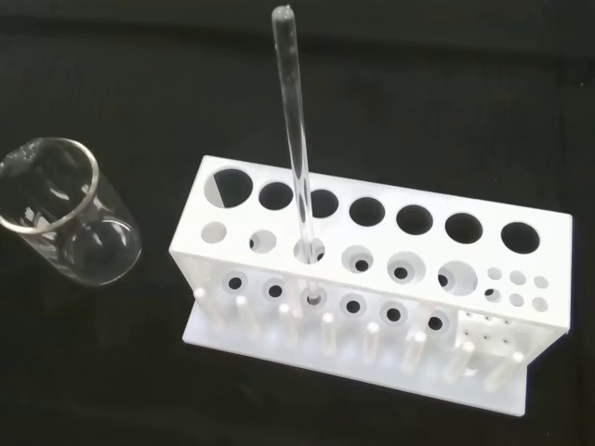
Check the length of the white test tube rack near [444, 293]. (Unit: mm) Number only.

224

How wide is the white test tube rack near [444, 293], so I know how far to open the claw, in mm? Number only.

131

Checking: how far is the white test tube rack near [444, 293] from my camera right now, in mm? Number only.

312

